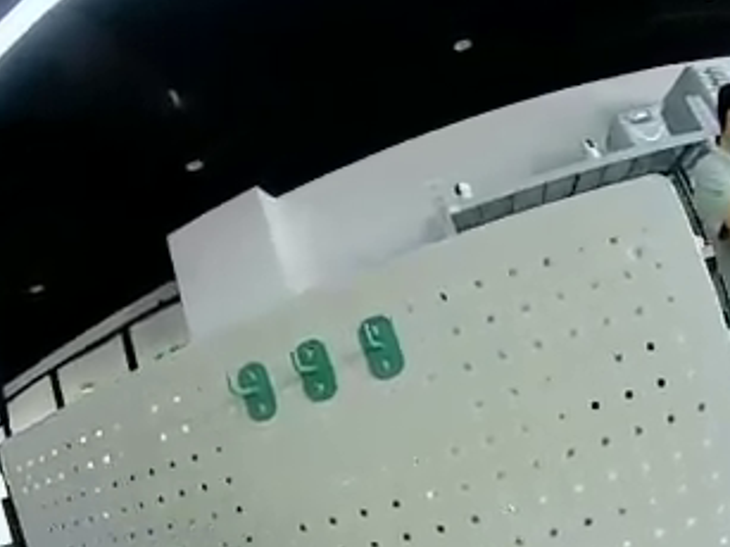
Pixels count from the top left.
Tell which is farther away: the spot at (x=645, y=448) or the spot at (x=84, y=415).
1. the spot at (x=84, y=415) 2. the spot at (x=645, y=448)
1.
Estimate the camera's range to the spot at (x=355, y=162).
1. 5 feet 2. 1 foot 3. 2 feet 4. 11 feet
4.
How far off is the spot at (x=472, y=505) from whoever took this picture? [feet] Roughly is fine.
1 foot.
